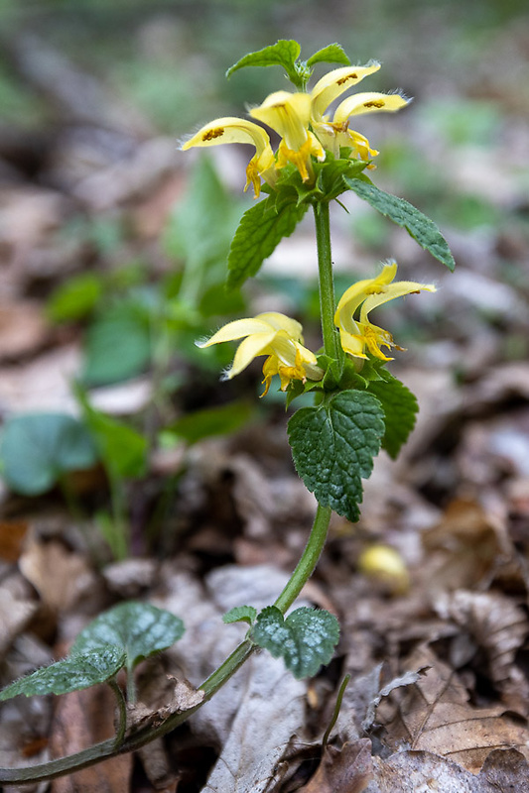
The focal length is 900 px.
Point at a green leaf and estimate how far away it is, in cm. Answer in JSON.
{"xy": [337, 447], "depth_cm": 22.9}
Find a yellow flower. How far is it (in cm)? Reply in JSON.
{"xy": [270, 345], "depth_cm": 23.8}
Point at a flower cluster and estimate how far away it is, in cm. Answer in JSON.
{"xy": [291, 337], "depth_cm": 24.2}
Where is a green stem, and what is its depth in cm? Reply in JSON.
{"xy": [326, 279], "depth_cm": 24.3}
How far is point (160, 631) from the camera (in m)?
0.269
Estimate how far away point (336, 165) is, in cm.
23.4
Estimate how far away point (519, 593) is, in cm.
31.8
